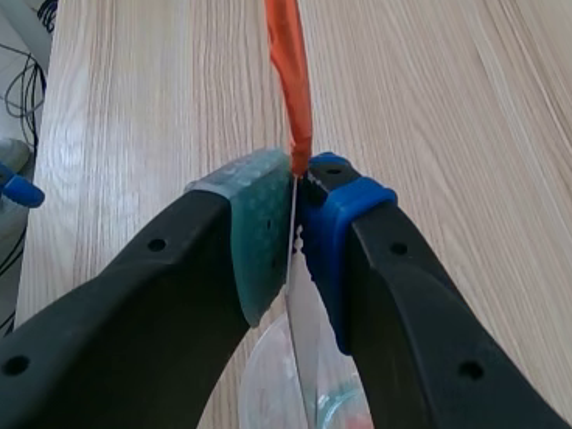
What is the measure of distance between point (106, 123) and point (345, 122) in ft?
0.611

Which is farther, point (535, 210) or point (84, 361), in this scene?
point (535, 210)

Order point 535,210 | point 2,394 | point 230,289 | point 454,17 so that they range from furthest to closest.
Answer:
1. point 454,17
2. point 535,210
3. point 230,289
4. point 2,394

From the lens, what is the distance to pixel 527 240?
1.209 feet

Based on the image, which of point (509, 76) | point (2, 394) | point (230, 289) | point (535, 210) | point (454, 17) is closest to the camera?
point (2, 394)

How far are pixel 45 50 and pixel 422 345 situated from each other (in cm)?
97.7

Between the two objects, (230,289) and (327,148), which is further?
(327,148)

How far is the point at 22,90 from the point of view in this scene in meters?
1.558

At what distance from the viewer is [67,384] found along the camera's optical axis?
0.228ft

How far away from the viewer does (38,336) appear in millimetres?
74

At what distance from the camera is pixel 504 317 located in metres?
0.349

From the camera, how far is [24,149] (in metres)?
1.420

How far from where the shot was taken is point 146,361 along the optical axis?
8.5cm

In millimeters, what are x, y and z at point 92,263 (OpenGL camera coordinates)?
(-128, -32, -426)

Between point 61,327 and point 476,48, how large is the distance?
43.4 cm

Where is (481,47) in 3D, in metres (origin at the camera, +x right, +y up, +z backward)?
(0.150, 0.129, -0.448)

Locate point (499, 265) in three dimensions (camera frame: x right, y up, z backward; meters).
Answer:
(0.131, -0.031, -0.365)

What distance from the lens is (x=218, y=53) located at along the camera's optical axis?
1.627 feet

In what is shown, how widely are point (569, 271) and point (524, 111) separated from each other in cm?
12.3

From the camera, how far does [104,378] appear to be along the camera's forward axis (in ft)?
0.250

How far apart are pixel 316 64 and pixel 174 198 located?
150 millimetres

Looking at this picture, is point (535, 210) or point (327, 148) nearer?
point (535, 210)

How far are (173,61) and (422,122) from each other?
0.212 m
